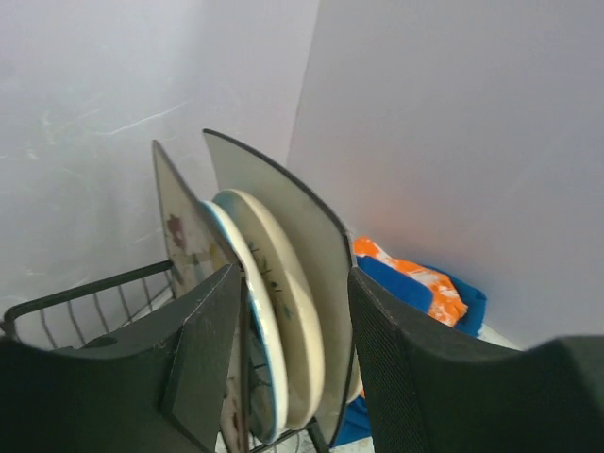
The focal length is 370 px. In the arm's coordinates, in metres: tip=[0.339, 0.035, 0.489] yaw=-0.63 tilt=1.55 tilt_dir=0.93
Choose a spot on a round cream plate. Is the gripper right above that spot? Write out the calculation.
Round cream plate: pixel (267, 241)
Spot straight below the gripper: (255, 367)
Offset right in the picture ≈ -0.001 m
Offset up in the picture ≈ 0.073 m
Picture right, in the arm's axes = (cos(yaw), sin(yaw)) = (cos(-0.63), sin(-0.63)) = (0.808, -0.589)
Picture up, in the arm's axes = (-sin(yaw), cos(yaw)) = (0.589, 0.808)
Move = offset right × picture right + offset up × picture up = -0.001 × (0.808, -0.589) + 0.073 × (0.589, 0.808) = (0.042, 0.060) m
New position = tip + move = (0.339, 0.035) + (0.042, 0.060) = (0.381, 0.095) m
Length of the move = √(0.042² + 0.060²) = 0.073 m
Lined up (within 0.02 m)? 0.073 ≥ 0.02, so no
